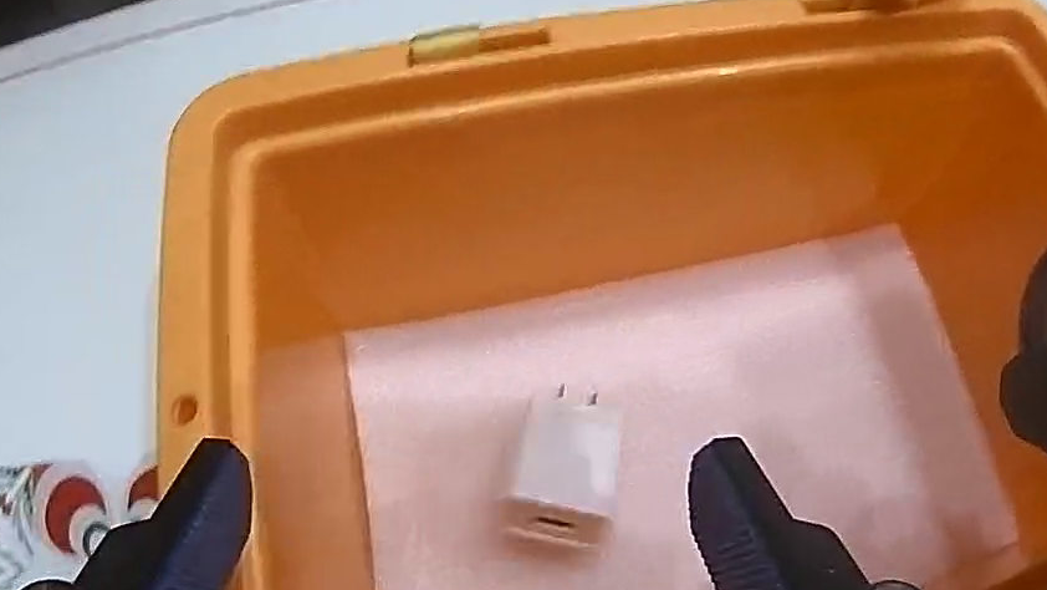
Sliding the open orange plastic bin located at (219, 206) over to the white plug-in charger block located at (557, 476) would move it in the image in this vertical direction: down.
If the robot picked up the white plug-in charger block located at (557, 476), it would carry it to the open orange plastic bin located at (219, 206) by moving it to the left in the frame.
